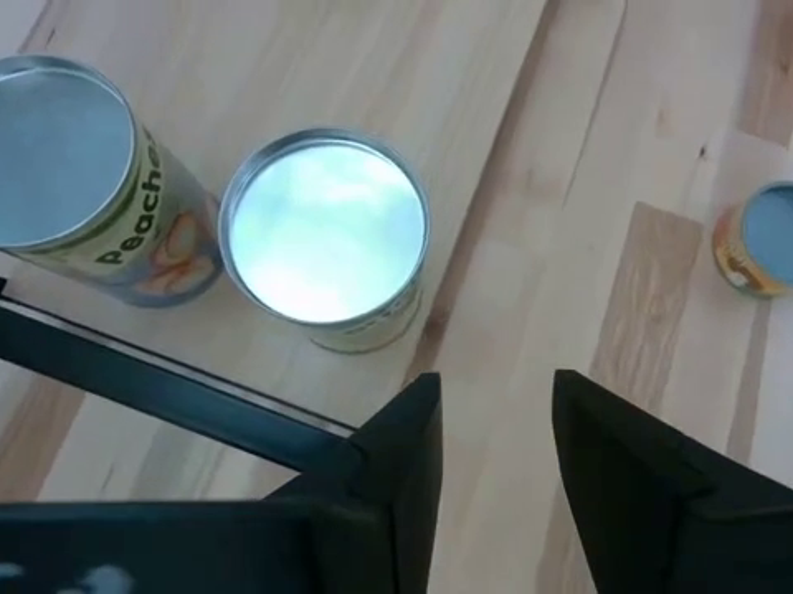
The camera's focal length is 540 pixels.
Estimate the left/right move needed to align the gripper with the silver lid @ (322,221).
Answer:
For the silver lid @ (322,221): 5.2 centimeters left.
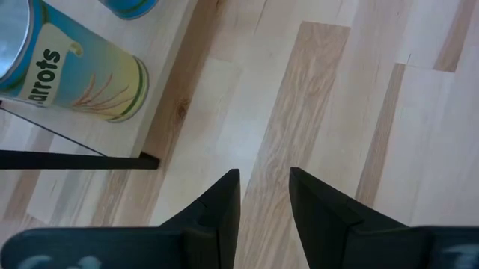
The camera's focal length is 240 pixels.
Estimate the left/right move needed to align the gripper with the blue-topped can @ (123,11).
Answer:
For the blue-topped can @ (123,11): 12.3 centimeters left.
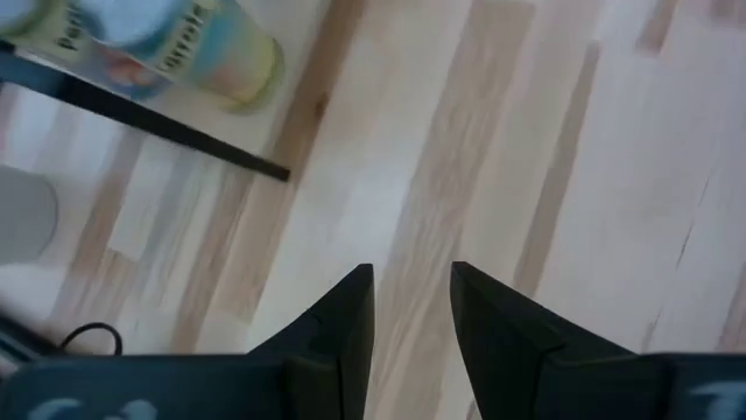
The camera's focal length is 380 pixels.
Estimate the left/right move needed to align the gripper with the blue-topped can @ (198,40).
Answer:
For the blue-topped can @ (198,40): 10.6 centimeters left.
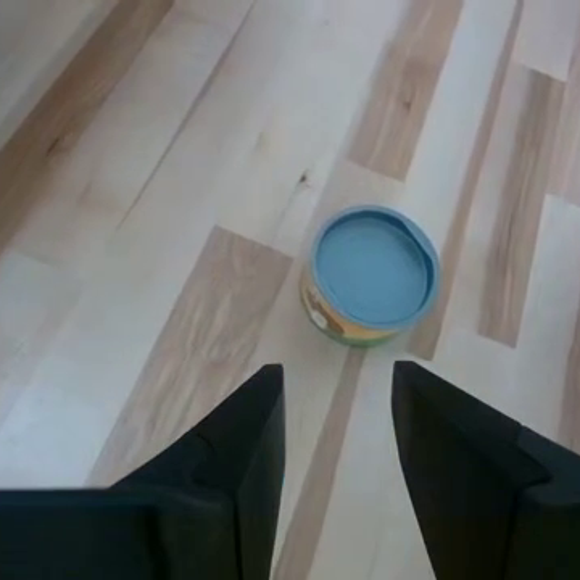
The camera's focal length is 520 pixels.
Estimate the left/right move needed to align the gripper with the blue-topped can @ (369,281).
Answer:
For the blue-topped can @ (369,281): 2.8 centimeters right.
